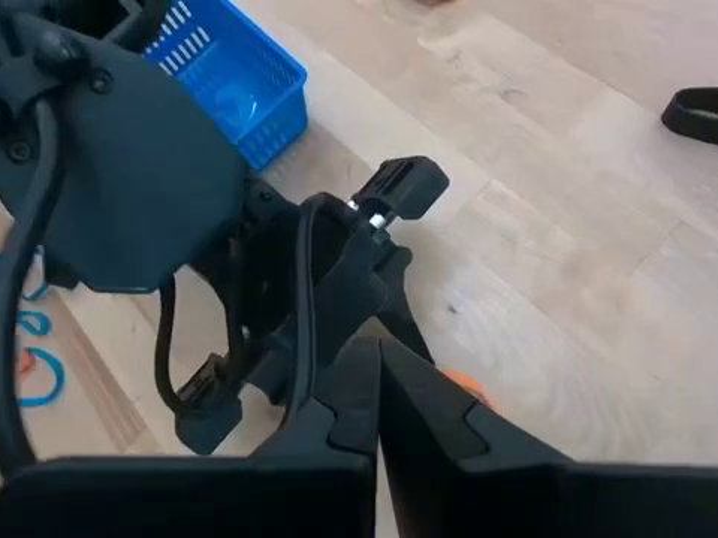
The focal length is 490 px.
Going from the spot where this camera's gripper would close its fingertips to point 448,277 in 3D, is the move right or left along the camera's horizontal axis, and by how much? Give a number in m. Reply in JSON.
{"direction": "right", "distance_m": 0.050}

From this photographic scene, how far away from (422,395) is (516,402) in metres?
0.226

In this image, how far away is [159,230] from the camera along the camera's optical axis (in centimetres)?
13.4

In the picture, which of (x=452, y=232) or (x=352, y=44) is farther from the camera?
(x=352, y=44)

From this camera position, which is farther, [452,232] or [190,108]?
[452,232]

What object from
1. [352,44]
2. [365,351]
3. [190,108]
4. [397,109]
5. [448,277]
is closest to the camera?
[365,351]

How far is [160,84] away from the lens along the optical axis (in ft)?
0.420

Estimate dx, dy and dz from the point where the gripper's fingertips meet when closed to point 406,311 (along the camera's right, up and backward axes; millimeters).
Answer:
(20, -4, -154)

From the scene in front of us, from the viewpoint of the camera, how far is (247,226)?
0.207m

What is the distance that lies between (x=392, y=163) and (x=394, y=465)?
0.627ft

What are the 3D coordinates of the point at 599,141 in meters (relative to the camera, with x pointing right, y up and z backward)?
(0.151, 0.081, -0.312)

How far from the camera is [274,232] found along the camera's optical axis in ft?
0.677

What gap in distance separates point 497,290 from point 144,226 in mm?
222

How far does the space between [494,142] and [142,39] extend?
227 millimetres

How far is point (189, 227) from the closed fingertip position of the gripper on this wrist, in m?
0.067

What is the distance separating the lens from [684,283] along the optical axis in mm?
279

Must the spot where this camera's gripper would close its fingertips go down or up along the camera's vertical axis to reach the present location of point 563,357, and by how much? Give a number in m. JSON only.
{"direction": "down", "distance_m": 0.031}

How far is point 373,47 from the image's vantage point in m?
0.369

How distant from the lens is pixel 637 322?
0.279 metres

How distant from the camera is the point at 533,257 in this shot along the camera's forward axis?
0.987ft

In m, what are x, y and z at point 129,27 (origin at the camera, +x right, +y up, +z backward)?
(-0.081, 0.086, -0.167)

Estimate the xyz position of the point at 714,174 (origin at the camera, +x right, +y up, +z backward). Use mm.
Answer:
(207, 56, -292)

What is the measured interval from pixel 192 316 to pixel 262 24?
246 millimetres

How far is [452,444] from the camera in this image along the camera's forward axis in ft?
0.203

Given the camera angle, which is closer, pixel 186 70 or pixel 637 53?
pixel 637 53

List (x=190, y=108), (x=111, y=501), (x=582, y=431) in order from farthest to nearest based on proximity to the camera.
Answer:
(x=582, y=431) > (x=190, y=108) > (x=111, y=501)

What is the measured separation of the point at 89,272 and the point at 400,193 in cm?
14.6
